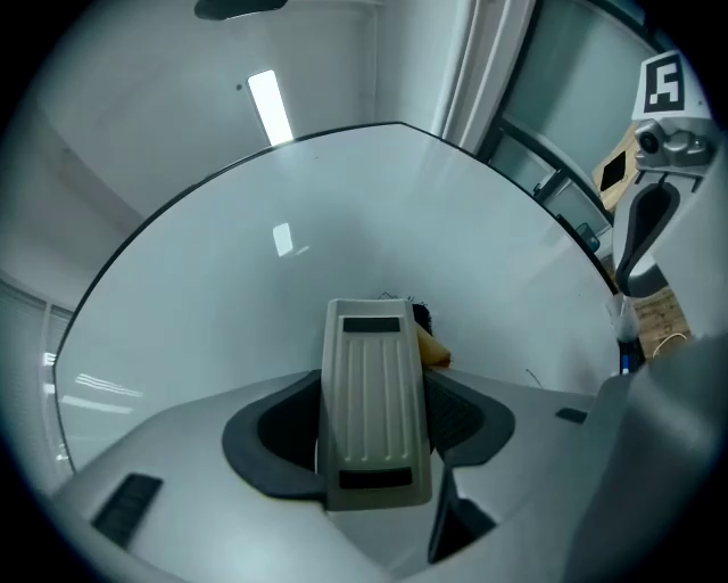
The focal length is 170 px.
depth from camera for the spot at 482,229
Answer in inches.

The camera is 9.2 in from the spot at 482,229.

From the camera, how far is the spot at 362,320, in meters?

0.113 m, roughly.

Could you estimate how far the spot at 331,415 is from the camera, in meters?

Depth: 0.084 m.

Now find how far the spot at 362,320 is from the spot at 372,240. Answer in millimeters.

My estimate is 124 mm.

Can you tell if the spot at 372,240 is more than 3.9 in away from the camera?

Yes.

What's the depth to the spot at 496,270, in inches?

The depth is 7.8 in.

